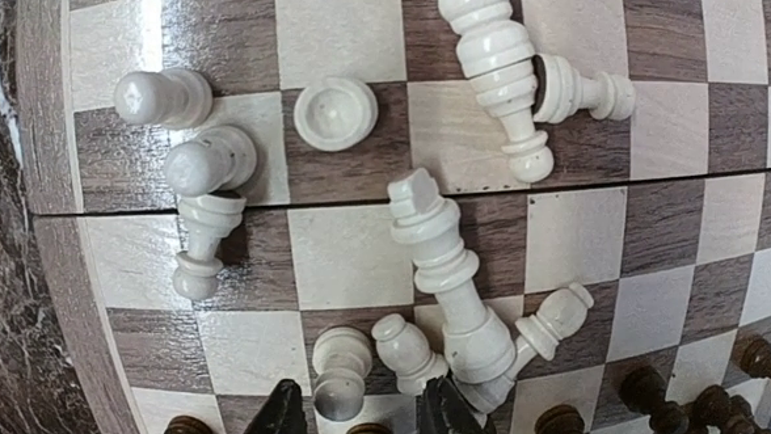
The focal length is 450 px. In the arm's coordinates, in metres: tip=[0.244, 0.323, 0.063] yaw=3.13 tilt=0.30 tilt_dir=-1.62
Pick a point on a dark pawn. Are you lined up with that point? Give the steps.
Dark pawn: at (643, 387)
Where the gripper would land: (362, 383)
Gap right in the image ≈ 0.089 m
Gap up in the image ≈ -0.020 m
Image right, in the arm's axes = (cos(yaw), sin(yaw)) = (cos(3.13), sin(3.13)) = (-1.000, 0.012)
Image up, in the arm's axes = (-sin(yaw), cos(yaw)) = (-0.012, -1.000)
Move = gap right × image right + gap up × image up = 0.089 × (-1.000, 0.012) + (-0.020) × (-0.012, -1.000) = (-0.089, 0.021) m
Target = tip + move = (0.244, 0.323) + (-0.089, 0.021) = (0.155, 0.344) m
Distance to move = √((-0.089)² + 0.021²) = 0.091 m
Lined up (within 0.02 m)? 0.091 ≥ 0.02, so no
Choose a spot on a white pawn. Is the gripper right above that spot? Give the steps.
White pawn: at (173, 98)
Where the gripper would land: (362, 383)
Gap right in the image ≈ -0.040 m
Gap up in the image ≈ 0.068 m
Image right, in the arm's axes = (cos(yaw), sin(yaw)) = (cos(3.13), sin(3.13)) = (-1.000, 0.012)
Image up, in the arm's axes = (-sin(yaw), cos(yaw)) = (-0.012, -1.000)
Move = gap right × image right + gap up × image up = -0.040 × (-1.000, 0.012) + 0.068 × (-0.012, -1.000) = (0.039, -0.068) m
Target = tip + move = (0.244, 0.323) + (0.039, -0.068) = (0.283, 0.255) m
Distance to move = √(0.039² + (-0.068)²) = 0.078 m
Lined up (within 0.02 m)? 0.078 ≥ 0.02, so no
